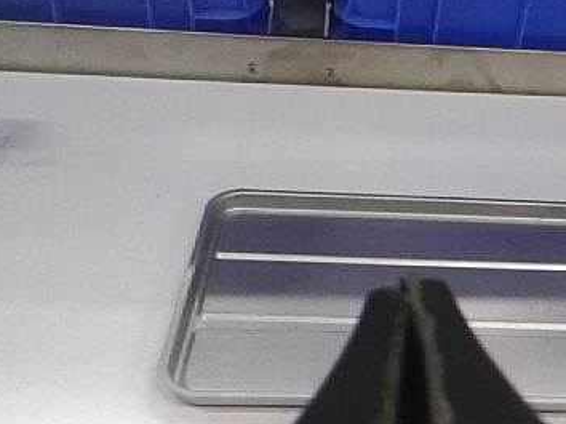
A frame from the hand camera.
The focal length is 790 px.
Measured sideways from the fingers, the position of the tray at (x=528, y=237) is 69 mm to the right.
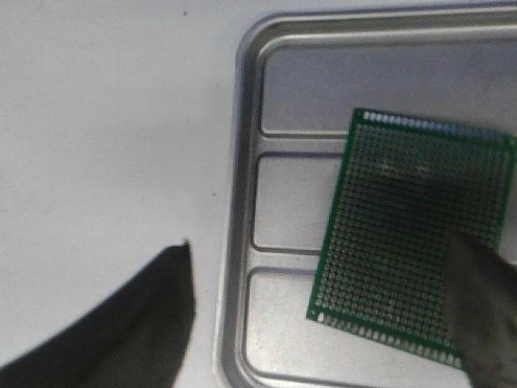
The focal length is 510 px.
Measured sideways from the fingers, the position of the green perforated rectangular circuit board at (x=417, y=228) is 36 mm to the right.
